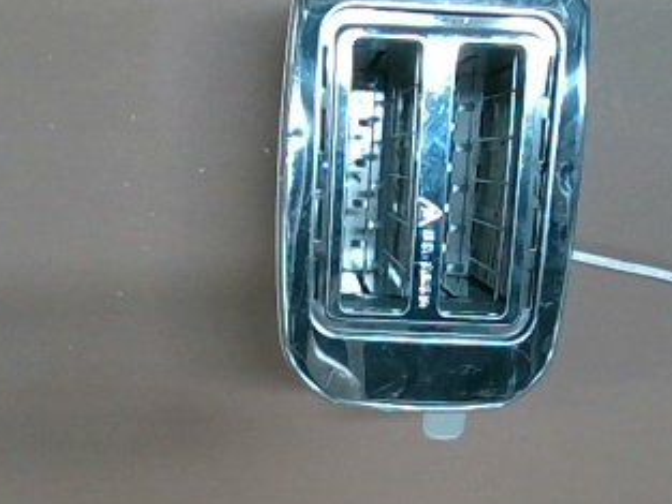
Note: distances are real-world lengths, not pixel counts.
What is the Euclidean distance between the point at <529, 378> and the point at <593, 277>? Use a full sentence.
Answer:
The actual distance between the point at <529, 378> and the point at <593, 277> is close to 20.6 cm.
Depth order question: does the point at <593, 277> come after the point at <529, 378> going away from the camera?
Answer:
Yes.
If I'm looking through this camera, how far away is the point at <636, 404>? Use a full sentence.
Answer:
The distance from the camera to the point at <636, 404> comes out to 63.8 cm.
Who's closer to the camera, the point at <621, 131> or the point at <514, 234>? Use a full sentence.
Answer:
Of the point at <621, 131> and the point at <514, 234>, the one in front from the camera's view is the point at <514, 234>.
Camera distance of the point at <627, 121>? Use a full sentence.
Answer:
The camera is separated from the point at <627, 121> by 61.5 cm.
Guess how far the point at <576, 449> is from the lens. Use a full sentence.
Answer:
The estimated depth of the point at <576, 449> from the camera is 64.0 cm.
